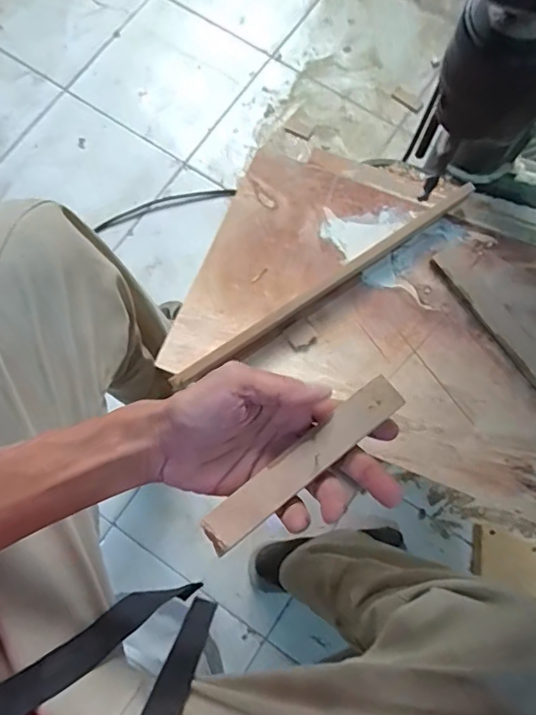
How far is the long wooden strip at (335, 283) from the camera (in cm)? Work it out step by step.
Edges: (175, 387), (472, 190)
Physical size ≈ 32.4 cm
Apparent size = √((472 − 175)² + (387 − 190)²) = 356 px
Focal length ≈ 510 px
Depth = focal length × physical size ÷ apparent size = 510 × 32.4 ÷ 356 = 46.4 cm
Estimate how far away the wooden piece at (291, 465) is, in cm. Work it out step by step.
Edges: (209, 540), (393, 387)
Physical size ≈ 14.4 cm
Apparent size = √((393 − 209)² + (540 − 387)²) = 239 px
Depth = focal length × physical size ÷ apparent size = 510 × 14.4 ÷ 239 = 30.7 cm
